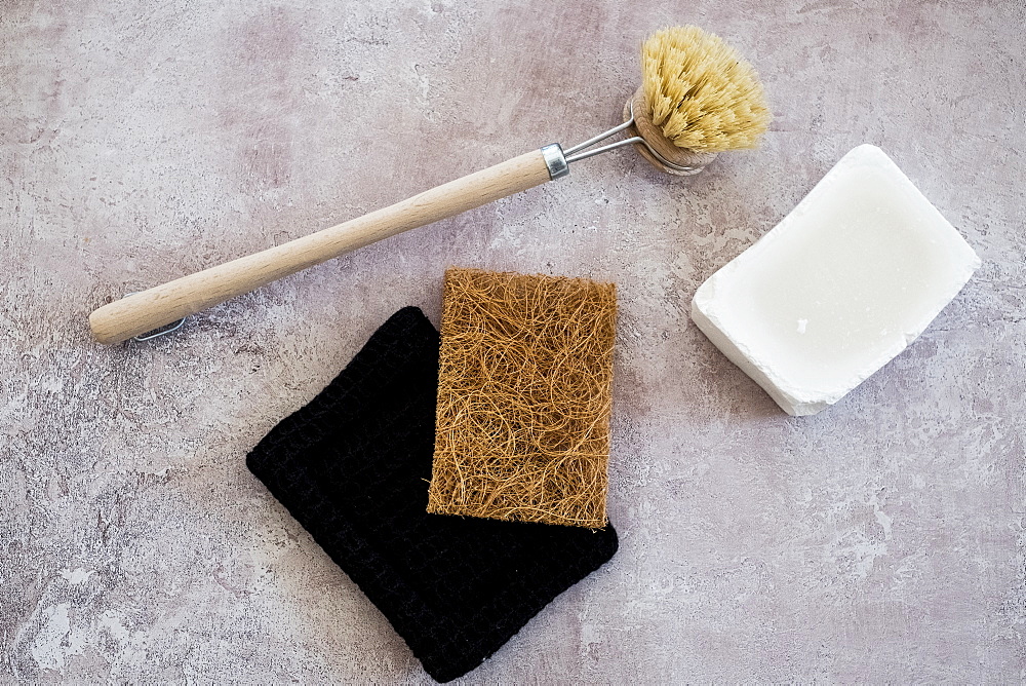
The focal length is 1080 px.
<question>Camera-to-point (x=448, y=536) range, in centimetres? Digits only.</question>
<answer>39</answer>
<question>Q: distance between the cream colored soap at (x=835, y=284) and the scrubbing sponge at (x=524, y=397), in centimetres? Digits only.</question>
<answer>12</answer>
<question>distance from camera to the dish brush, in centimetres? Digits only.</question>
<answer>39</answer>
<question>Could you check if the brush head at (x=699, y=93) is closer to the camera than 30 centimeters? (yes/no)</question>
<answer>No.</answer>
